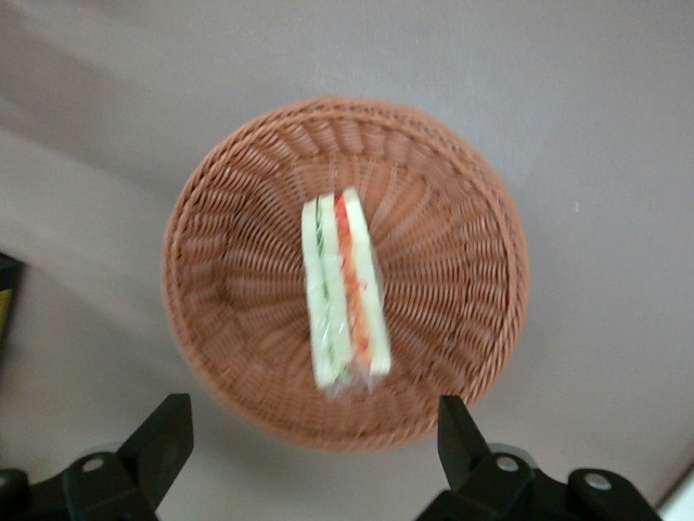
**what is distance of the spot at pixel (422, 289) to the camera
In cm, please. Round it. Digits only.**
37

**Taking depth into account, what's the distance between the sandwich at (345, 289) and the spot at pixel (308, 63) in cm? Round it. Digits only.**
19

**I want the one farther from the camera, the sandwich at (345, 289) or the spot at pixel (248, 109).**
spot at pixel (248, 109)

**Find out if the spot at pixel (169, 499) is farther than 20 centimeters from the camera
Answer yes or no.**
Yes

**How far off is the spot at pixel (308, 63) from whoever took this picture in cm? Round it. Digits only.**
34

